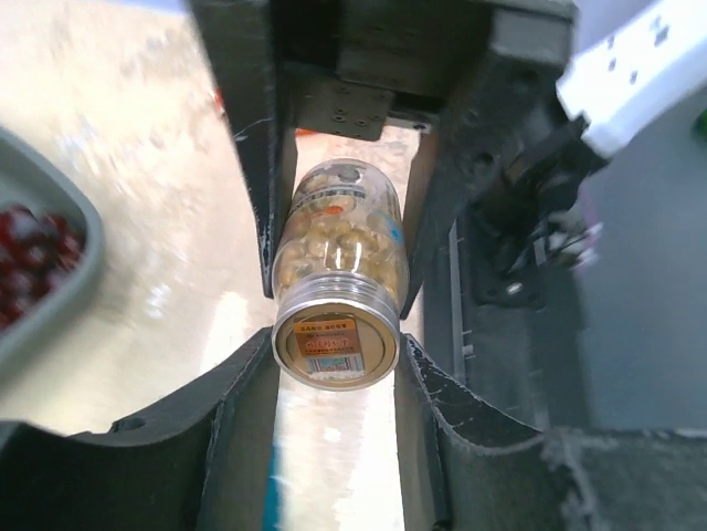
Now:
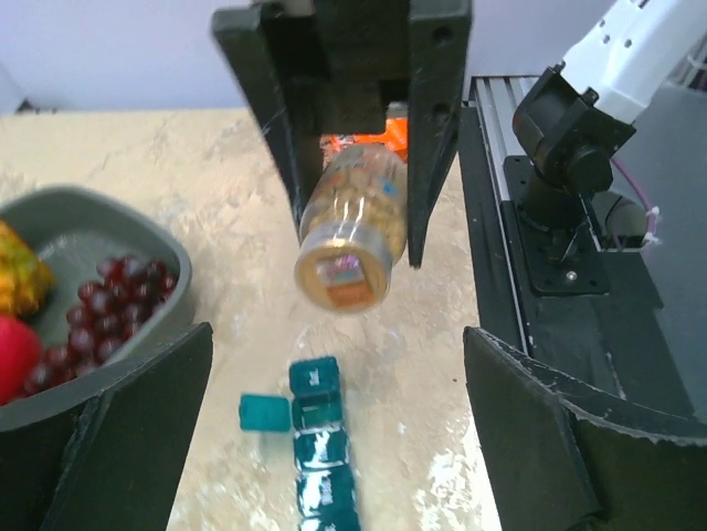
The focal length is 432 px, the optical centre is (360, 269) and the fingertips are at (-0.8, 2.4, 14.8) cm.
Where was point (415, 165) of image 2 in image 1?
[432, 216]
